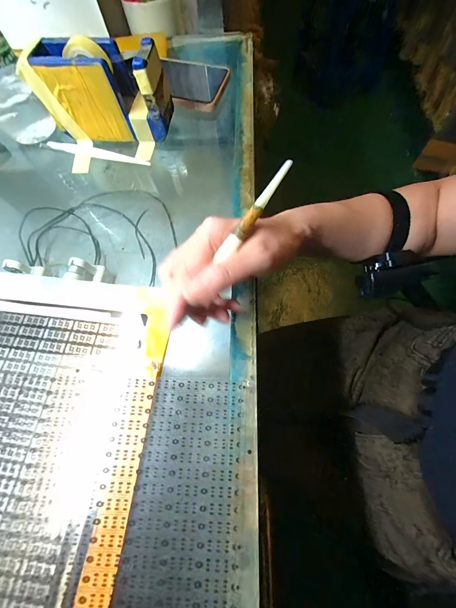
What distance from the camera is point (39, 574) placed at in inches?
7.20

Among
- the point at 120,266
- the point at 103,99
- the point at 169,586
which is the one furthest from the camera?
the point at 120,266

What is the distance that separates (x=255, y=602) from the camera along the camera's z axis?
0.17 m

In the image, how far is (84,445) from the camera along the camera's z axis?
209mm

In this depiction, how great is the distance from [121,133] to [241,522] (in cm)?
40.5

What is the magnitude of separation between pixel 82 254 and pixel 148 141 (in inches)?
9.90

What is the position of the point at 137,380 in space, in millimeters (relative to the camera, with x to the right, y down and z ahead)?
(-72, 62, 222)

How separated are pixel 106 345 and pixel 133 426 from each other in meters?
0.07

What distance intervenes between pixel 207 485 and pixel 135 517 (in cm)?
5.2

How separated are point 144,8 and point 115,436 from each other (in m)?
0.56

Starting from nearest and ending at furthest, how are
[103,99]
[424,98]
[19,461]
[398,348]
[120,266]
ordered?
[19,461] → [103,99] → [398,348] → [120,266] → [424,98]

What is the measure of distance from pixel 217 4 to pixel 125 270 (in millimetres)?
427

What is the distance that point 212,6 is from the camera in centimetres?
41.7

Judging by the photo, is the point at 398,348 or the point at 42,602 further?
the point at 398,348

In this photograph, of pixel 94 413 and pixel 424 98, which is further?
pixel 424 98

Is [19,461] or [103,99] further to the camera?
[103,99]

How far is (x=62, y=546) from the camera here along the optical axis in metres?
0.19

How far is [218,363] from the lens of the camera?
0.23m

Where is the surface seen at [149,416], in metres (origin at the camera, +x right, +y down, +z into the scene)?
(-0.059, 0.087, 0.213)

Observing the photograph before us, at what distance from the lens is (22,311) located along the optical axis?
0.846 feet

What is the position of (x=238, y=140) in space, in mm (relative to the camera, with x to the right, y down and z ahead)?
(14, -195, 328)

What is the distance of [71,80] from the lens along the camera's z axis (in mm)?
285

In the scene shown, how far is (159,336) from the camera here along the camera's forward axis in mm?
236
